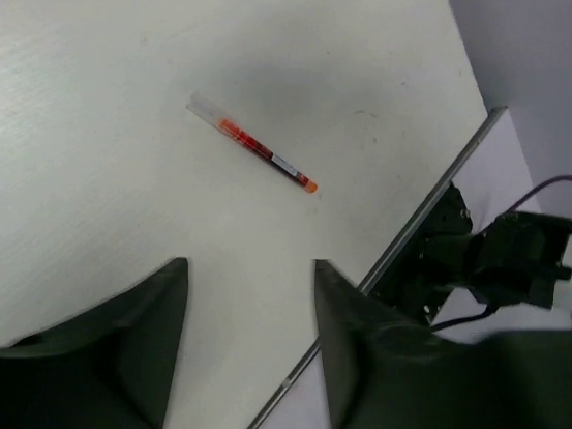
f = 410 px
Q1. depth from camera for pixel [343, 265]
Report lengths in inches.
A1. Approximately 16.3 inches

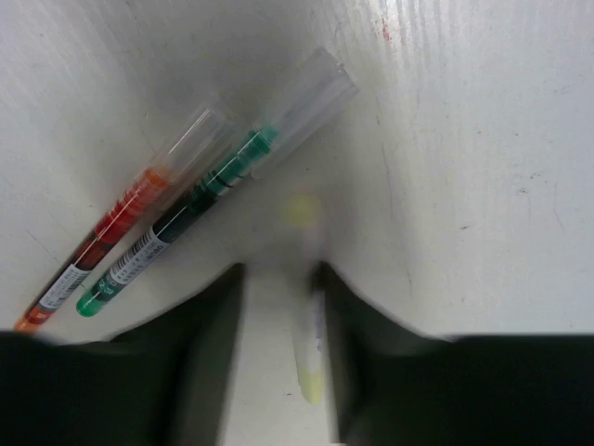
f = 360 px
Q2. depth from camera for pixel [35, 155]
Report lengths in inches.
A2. Approximately 4.6 inches

